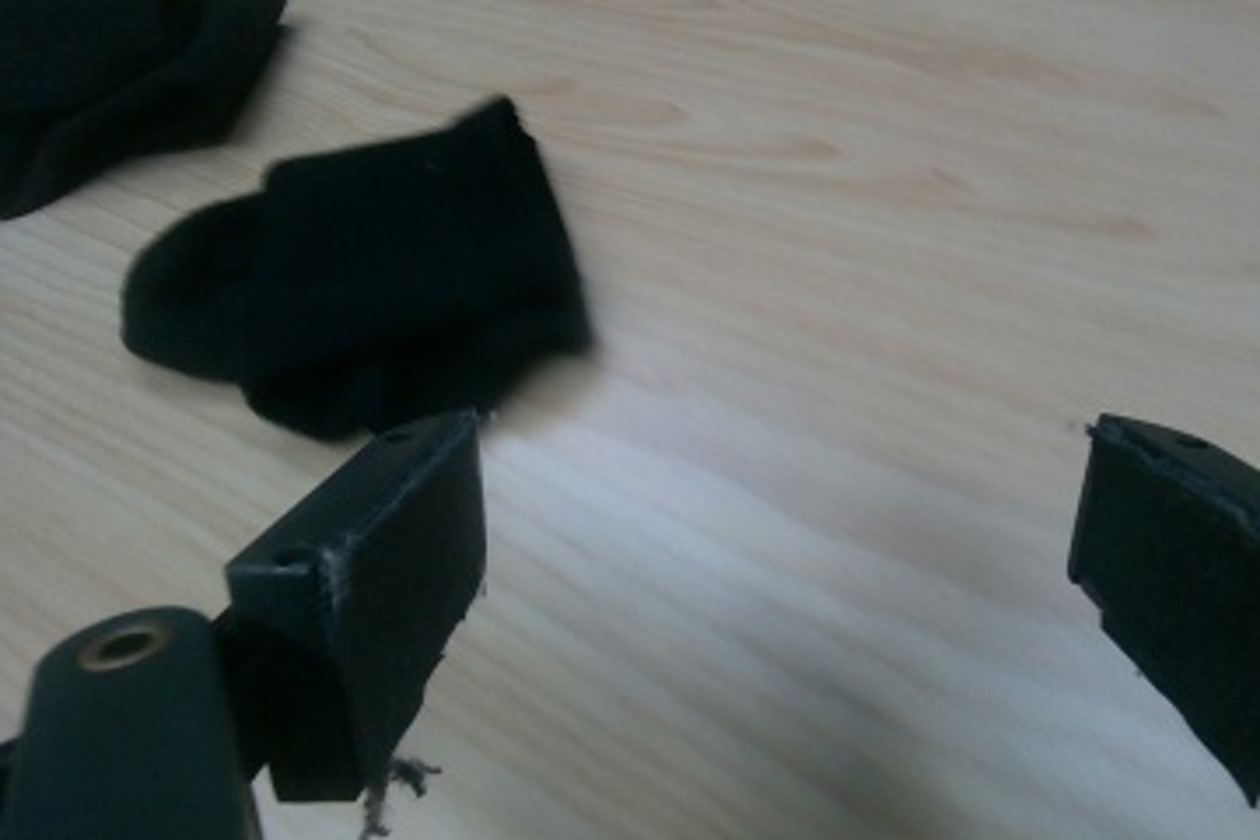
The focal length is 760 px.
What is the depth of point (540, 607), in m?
0.149
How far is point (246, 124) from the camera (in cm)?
24.9
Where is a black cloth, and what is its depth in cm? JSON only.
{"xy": [365, 288], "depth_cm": 17.6}
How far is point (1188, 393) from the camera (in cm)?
16.6
